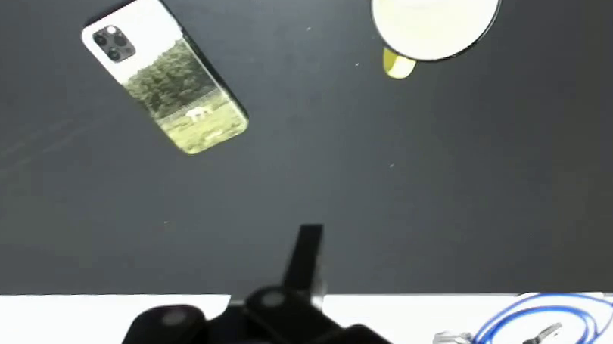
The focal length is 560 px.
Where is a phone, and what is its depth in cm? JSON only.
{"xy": [139, 44], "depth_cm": 47.3}
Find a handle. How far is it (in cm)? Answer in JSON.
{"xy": [398, 65], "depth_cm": 44.4}
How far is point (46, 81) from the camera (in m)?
0.493
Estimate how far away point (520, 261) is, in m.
0.733
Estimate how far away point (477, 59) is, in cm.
53.0
